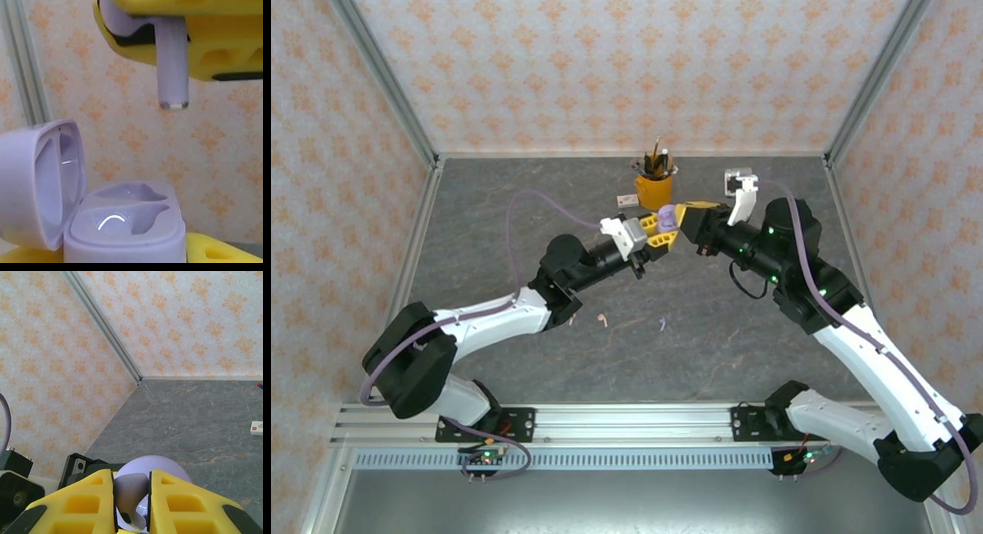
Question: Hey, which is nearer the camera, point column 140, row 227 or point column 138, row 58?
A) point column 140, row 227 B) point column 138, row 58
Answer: A)

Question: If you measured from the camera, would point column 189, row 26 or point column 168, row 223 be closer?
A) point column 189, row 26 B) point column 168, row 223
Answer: B)

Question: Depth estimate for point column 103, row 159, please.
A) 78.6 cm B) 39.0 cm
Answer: A)

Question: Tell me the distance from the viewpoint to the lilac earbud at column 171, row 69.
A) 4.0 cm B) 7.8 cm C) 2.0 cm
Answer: B)

